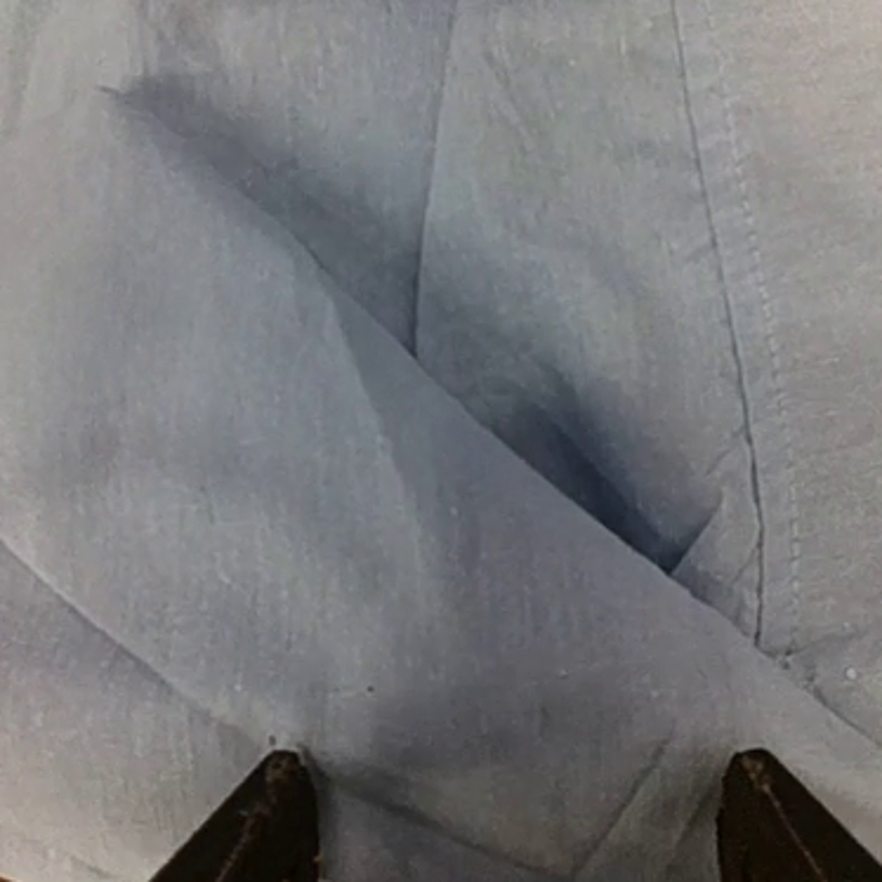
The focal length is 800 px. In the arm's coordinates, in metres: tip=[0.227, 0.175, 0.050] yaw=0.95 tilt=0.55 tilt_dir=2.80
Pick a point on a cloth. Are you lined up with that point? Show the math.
Cloth: pixel (522, 378)
Where the gripper would land: (544, 735)
Gap right in the image ~ -0.004 m
Gap up in the image ~ 0.057 m
Image right, in the arm's axes = (cos(yaw), sin(yaw)) = (cos(0.95), sin(0.95)) = (0.582, 0.813)
Image up, in the arm's axes = (-sin(yaw), cos(yaw)) = (-0.813, 0.582)
Move = gap right * image right + gap up * image up = -0.004 * (0.582, 0.813) + 0.057 * (-0.813, 0.582) = (-0.049, 0.030) m
New position = tip + move = (0.227, 0.175) + (-0.049, 0.030) = (0.178, 0.205) m
Distance to move = sqrt((-0.049)**2 + 0.030**2) = 0.057 m
Lined up (within 0.02 m)? 0.057 >= 0.02, so no
